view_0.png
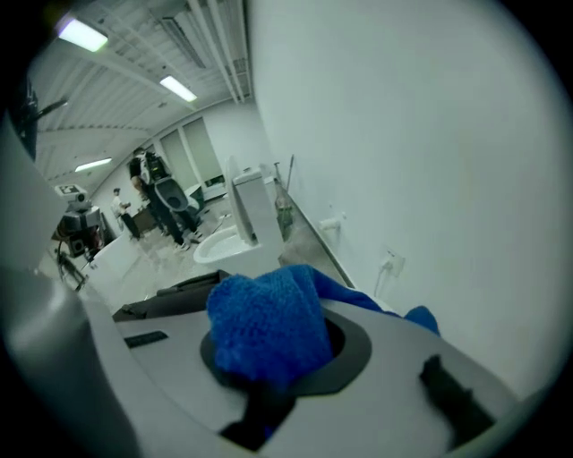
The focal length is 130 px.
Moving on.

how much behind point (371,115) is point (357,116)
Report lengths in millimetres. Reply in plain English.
About 42 mm.
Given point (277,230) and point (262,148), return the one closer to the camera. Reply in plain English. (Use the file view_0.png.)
Point (277,230), by the look of it.
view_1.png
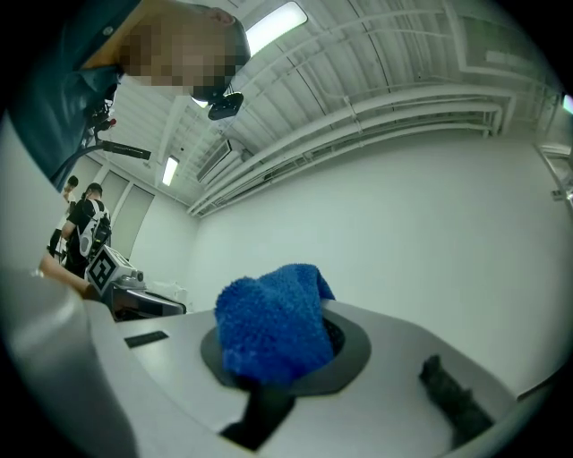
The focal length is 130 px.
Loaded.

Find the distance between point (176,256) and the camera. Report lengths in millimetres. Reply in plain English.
That's 3012 mm.
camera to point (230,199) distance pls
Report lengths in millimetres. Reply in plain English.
Looks like 2475 mm.
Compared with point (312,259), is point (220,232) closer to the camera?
No
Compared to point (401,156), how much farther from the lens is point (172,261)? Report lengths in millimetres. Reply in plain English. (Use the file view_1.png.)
Point (172,261) sits 2055 mm further back.
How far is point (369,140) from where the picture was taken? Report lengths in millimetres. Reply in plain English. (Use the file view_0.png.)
Somewhere near 278 mm.
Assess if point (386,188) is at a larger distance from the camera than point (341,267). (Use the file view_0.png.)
No
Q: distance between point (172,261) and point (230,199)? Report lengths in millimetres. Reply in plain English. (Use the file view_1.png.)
Around 2510 mm.
